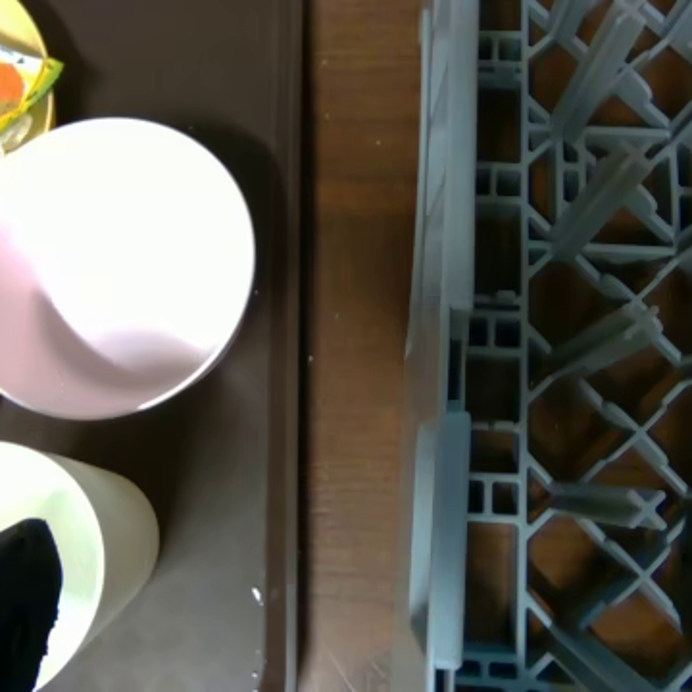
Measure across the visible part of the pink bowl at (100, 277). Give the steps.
Physical size ≈ 11.8 cm
Opposite edges: (32, 410), (172, 130)
Apparent size = √((172 - 32)² + (410 - 130)²) = 313 px
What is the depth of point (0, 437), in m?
0.269
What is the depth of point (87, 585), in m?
0.176
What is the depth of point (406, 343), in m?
0.259
